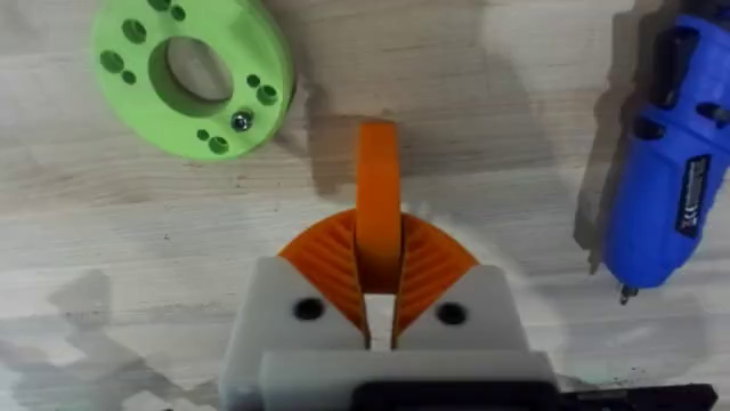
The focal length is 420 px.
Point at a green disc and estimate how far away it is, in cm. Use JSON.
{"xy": [201, 129], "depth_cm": 20.8}
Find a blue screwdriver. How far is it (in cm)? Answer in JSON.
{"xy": [678, 160], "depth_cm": 19.7}
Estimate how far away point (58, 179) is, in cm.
24.4
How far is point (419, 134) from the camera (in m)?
0.231
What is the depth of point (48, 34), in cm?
19.9
